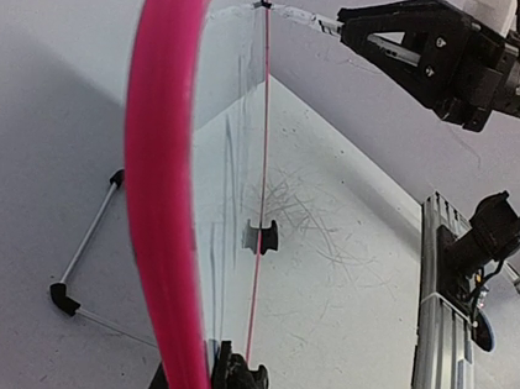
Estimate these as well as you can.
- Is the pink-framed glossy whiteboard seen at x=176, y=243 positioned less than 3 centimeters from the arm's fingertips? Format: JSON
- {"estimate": false}
